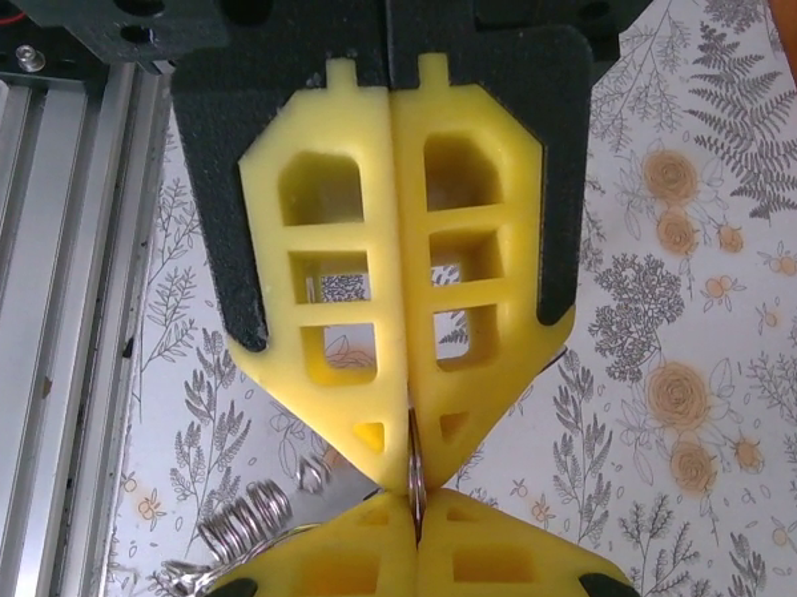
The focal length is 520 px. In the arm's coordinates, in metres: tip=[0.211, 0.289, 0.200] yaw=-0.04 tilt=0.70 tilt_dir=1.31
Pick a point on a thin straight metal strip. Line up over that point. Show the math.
Thin straight metal strip: at (16, 382)
Where the gripper would land: (348, 473)
Gap right in the image ≈ -0.167 m
Gap up in the image ≈ 0.047 m
Image right, in the arm's axes = (cos(yaw), sin(yaw)) = (cos(-0.04), sin(-0.04)) = (0.999, -0.040)
Image up, in the arm's axes = (-sin(yaw), cos(yaw)) = (0.040, 0.999)
Move = gap right × image right + gap up × image up = -0.167 × (0.999, -0.040) + 0.047 × (0.040, 0.999) = (-0.165, 0.054) m
Goal = tip + move = (0.211, 0.289) + (-0.165, 0.054) = (0.046, 0.343) m
Length of the move = √((-0.165)² + 0.054²) = 0.174 m
Lined up to begin with (within 0.02 m)? 0.174 ≥ 0.02, so no
